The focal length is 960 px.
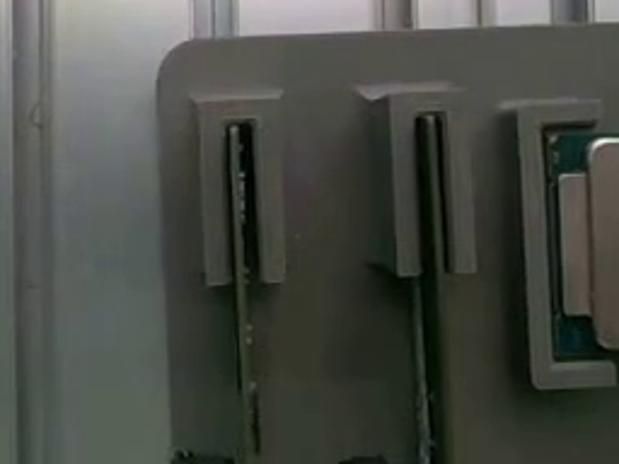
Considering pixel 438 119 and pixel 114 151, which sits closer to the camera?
pixel 438 119

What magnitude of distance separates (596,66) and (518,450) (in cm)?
8.3

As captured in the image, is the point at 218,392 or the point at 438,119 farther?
the point at 218,392

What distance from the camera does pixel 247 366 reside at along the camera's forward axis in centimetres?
18.5

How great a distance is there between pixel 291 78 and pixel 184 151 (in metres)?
0.027

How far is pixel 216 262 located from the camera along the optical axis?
7.18 inches

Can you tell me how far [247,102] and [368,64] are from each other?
1.43 inches

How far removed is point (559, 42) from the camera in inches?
8.15

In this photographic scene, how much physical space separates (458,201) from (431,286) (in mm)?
17

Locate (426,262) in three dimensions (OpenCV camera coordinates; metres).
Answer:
(0.022, 0.005, 0.183)

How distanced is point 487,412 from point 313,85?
7.8 centimetres

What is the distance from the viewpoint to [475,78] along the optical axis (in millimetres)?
205

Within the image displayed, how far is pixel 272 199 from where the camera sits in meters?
0.180

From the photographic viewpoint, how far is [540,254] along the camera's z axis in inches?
7.77

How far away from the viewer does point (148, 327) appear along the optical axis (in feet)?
0.677

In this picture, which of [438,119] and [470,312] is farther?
[470,312]

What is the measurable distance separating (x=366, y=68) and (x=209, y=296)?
2.31 inches

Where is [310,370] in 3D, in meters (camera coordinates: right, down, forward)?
(0.000, 0.029, 0.203)

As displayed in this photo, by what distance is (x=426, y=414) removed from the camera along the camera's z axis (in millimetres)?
197

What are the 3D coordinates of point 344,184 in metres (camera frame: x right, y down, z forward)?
(0.007, -0.010, 0.202)

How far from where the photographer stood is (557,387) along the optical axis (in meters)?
0.200
